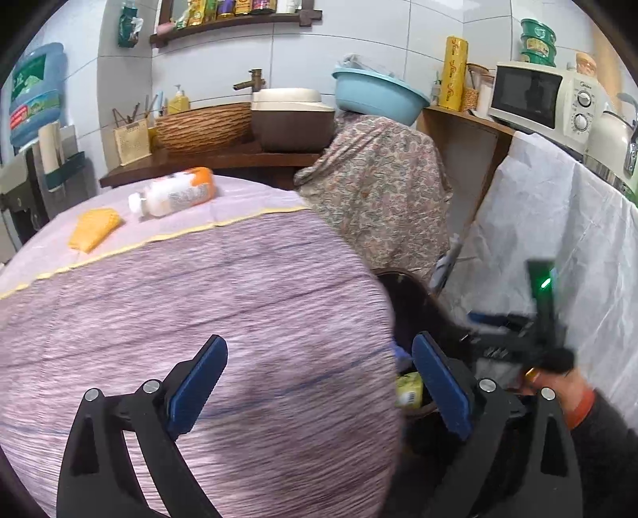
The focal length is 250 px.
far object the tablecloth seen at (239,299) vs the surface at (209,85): the surface at (209,85)
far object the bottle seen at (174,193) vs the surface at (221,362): the bottle seen at (174,193)
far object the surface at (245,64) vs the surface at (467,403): the surface at (245,64)
